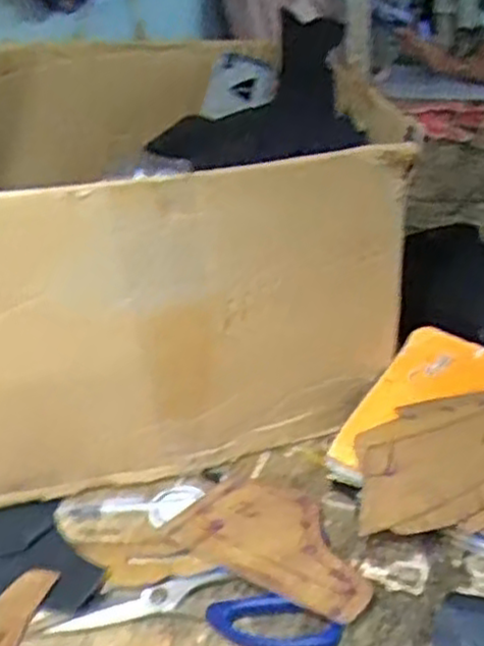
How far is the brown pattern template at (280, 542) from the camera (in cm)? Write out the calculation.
Opposite edges: (184, 510), (372, 598)
Real span ≈ 13.2 cm
Span in the image = √((372 − 184)² + (598 − 510)²) = 208 px
Focal length ≈ 760 px
Depth = focal length × real span ÷ span in the image = 760 × 13.2 ÷ 208 = 48.2 cm
